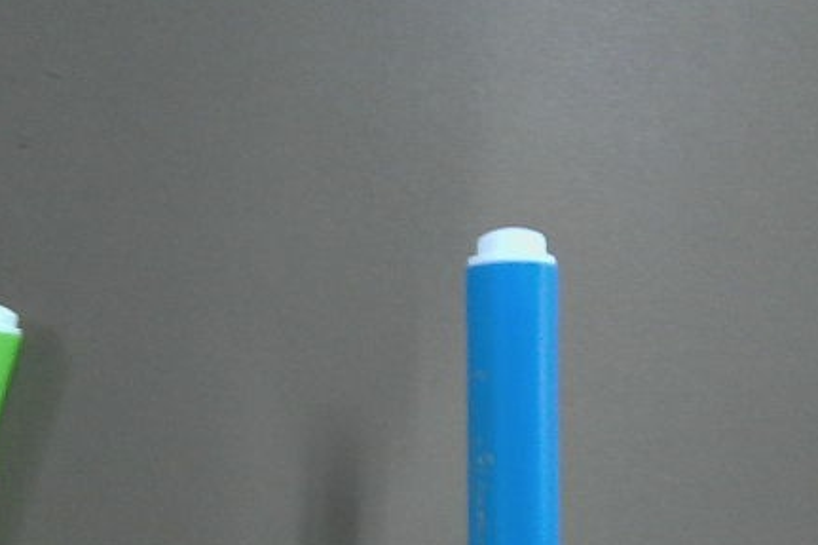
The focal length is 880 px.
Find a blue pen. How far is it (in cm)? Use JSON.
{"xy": [509, 276], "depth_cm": 13.6}
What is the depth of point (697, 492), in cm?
25.3
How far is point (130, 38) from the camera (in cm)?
24.6
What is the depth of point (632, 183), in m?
0.256
